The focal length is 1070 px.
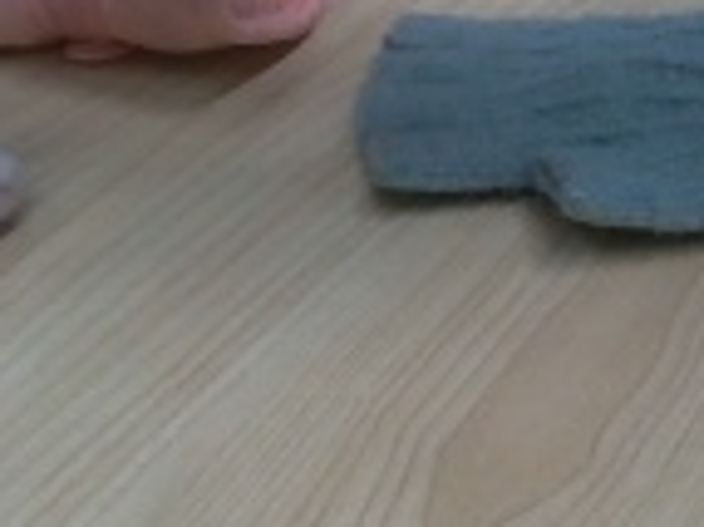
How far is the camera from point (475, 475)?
0.172 meters

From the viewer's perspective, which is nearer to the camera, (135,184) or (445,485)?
(445,485)

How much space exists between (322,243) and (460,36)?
88mm

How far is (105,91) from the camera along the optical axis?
0.976ft

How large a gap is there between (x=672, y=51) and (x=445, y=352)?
0.113 m

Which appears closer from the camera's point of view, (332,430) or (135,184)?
(332,430)

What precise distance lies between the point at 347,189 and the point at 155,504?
0.099m

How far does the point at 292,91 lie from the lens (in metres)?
0.290

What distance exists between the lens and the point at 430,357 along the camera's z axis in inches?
7.78

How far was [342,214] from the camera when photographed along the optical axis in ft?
0.785

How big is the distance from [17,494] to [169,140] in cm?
11.8

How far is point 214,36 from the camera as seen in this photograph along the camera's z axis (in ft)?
0.930

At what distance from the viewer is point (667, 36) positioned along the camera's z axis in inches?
10.71

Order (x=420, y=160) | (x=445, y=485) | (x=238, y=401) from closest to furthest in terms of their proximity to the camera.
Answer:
(x=445, y=485) < (x=238, y=401) < (x=420, y=160)

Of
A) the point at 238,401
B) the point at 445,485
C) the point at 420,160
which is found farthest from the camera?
the point at 420,160

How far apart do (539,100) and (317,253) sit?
0.068 metres

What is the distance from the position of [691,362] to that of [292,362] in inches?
2.85

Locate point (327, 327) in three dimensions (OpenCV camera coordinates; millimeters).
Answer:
(-5, 13, 206)

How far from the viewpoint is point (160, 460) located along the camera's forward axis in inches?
7.09

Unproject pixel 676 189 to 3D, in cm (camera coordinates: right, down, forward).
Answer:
(6.6, -1.5, 21.8)

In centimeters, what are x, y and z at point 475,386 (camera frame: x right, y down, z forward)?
(2.2, 2.2, 19.0)

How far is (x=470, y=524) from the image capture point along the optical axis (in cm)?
16.4

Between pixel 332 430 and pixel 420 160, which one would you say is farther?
pixel 420 160
